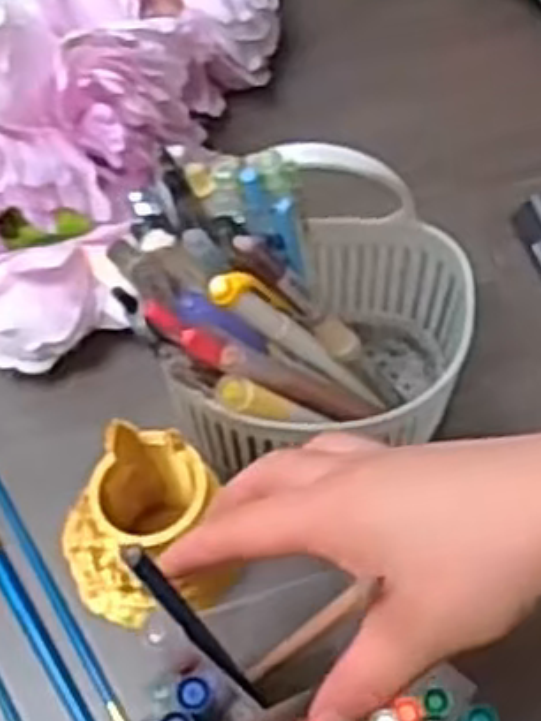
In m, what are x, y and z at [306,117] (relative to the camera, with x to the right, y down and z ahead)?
(0.019, -0.124, 0.631)

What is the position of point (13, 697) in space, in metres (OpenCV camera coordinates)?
(-0.103, 0.136, 0.502)

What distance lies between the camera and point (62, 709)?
50.1 centimetres

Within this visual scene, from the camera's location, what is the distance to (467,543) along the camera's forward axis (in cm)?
34.6

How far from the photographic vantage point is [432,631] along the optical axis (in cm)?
35.1

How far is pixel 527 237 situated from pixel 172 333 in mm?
213

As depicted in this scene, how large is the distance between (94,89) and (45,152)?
1.41 inches

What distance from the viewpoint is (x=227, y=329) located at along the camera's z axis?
1.502ft

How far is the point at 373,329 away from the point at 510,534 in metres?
0.23

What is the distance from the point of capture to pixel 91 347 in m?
0.57

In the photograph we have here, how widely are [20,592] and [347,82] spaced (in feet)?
1.00

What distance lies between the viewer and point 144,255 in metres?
0.45

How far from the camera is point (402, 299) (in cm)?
56.4

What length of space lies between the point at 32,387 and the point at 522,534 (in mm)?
288

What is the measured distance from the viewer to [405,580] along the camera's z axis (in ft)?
1.16

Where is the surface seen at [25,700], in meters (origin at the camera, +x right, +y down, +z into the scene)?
(-0.098, 0.137, 0.502)

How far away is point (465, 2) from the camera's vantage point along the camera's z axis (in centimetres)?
65.3

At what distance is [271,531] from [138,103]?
250mm
